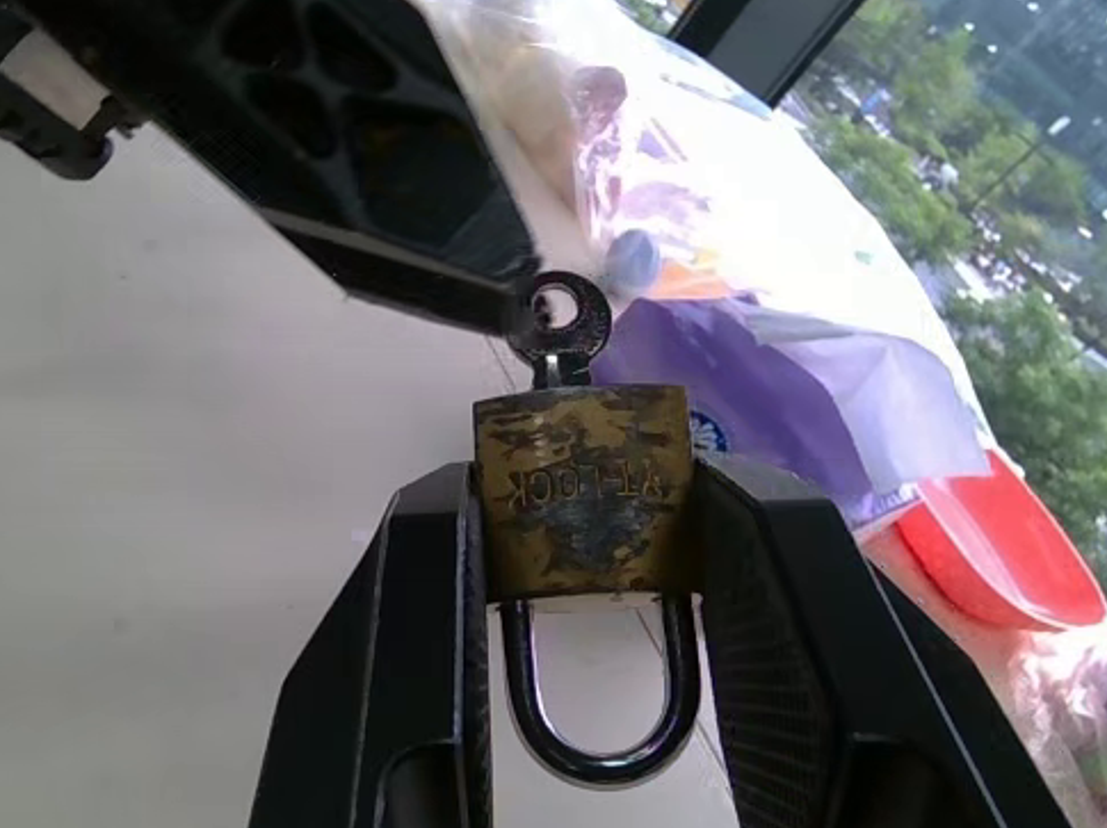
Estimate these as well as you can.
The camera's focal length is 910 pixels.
Operator: From the camera, how far is the brass padlock at pixel [583, 464]?
Robot: About 93 millimeters
Operator: How broad is the brass padlock at pixel [583, 464]?
Robot: About 22 millimeters
